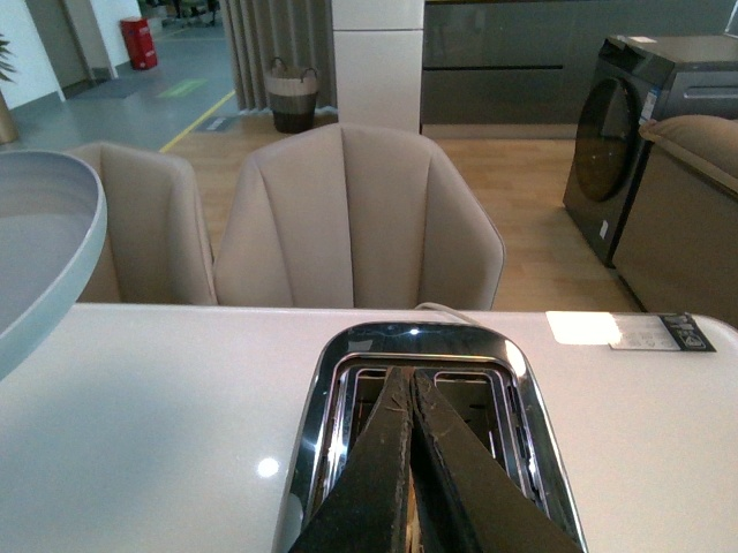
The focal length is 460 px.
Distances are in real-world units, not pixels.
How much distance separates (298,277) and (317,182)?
176 millimetres

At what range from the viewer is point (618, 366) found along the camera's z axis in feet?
1.91

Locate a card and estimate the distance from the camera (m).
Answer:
(662, 332), 0.628 m

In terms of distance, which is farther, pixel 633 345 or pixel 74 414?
pixel 633 345

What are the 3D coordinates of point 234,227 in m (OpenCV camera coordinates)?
(-0.220, -0.089, 0.754)

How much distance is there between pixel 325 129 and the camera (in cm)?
83.5

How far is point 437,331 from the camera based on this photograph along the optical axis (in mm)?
344

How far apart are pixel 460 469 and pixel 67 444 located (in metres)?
0.57

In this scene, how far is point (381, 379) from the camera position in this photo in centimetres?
31.8

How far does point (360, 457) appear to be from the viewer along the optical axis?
0.234 feet

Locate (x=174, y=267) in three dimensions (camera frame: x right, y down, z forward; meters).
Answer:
(-0.316, -0.022, 0.744)

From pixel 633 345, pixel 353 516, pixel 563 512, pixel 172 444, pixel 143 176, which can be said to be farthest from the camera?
pixel 143 176

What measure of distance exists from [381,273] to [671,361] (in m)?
0.49

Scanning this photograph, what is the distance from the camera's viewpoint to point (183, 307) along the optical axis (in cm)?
70.0

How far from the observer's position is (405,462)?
0.07 metres

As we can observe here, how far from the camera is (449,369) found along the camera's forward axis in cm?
31.5

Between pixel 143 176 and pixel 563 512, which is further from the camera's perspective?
pixel 143 176

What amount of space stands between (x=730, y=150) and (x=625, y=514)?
4.330 feet
